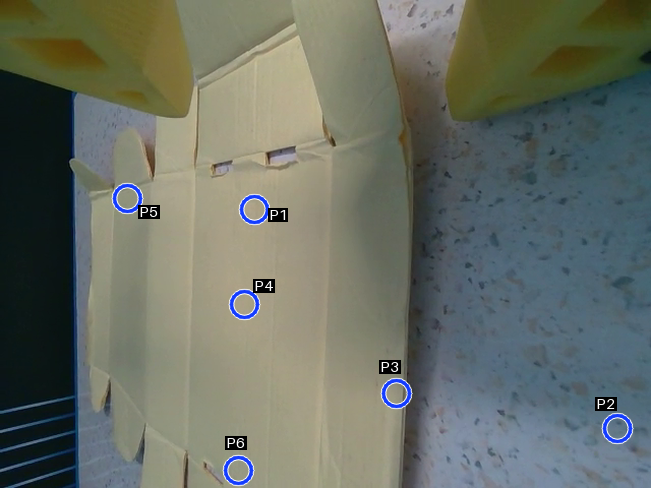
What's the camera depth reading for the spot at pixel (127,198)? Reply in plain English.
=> 28.5cm, roughly.
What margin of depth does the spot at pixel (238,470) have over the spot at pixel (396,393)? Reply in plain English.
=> 6.0cm farther.
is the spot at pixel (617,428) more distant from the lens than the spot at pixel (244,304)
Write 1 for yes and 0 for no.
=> 0
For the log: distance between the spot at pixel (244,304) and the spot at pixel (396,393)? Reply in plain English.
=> Close to 8.2cm.
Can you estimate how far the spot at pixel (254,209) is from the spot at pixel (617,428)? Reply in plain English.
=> It comes to 13.5cm.
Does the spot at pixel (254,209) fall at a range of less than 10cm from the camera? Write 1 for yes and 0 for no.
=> 0
